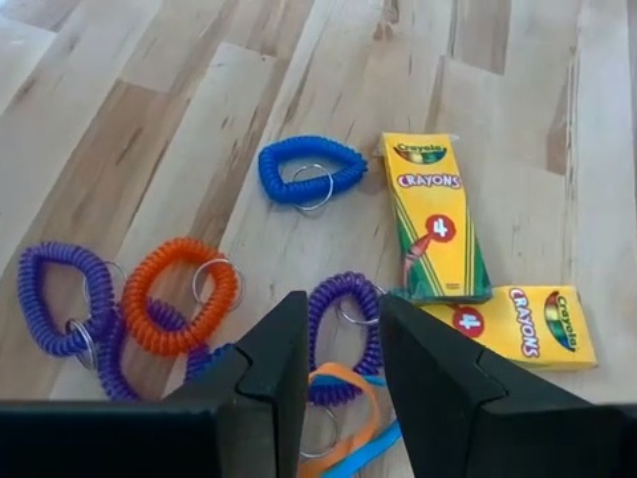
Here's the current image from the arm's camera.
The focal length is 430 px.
Prompt: In the horizontal range covered by the orange coil near <165, 343> and the purple coil near <345, 284>, is the orange coil near <165, 343> at the left or right end?
Response: Left.

Prompt: If a vertical line through the gripper splits the frame and I delete the piece lacking the orange coil near <165, 343>, is it the left or right piece that gets deleted?
Response: Right.

